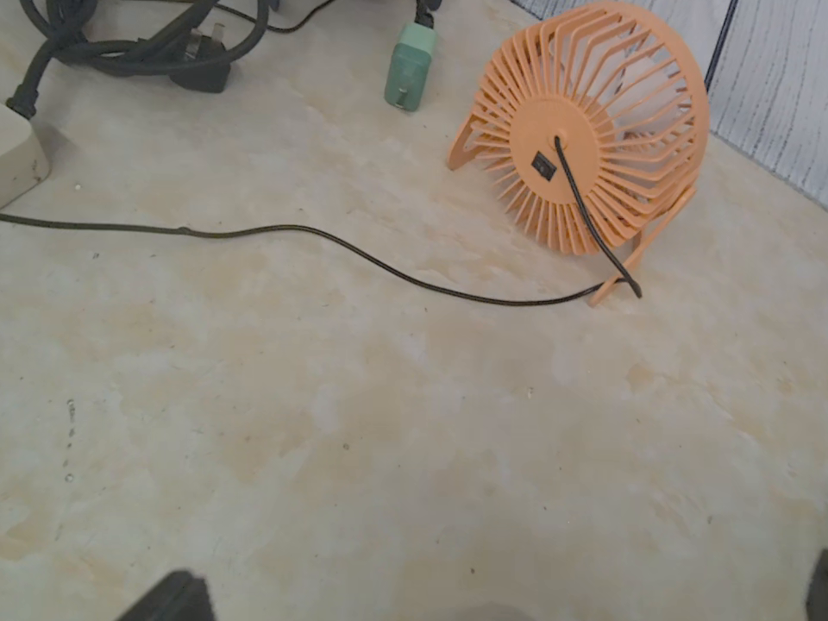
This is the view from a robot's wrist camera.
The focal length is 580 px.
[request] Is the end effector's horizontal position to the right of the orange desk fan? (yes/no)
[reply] No
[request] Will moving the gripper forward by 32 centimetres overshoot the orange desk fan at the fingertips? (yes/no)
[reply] Yes
